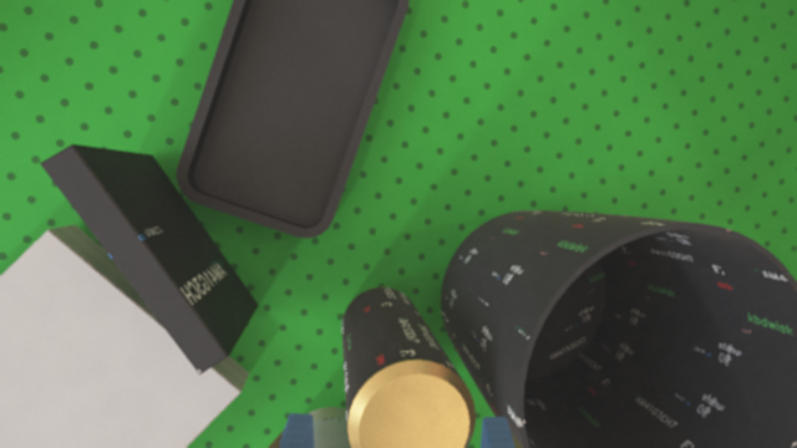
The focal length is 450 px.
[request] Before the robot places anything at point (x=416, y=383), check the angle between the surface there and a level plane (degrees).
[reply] 0
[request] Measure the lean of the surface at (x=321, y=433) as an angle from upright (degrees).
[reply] 0
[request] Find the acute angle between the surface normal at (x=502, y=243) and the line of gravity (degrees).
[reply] 88
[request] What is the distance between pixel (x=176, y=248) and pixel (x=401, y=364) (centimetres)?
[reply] 13.2
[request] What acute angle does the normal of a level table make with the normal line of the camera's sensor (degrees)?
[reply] 10
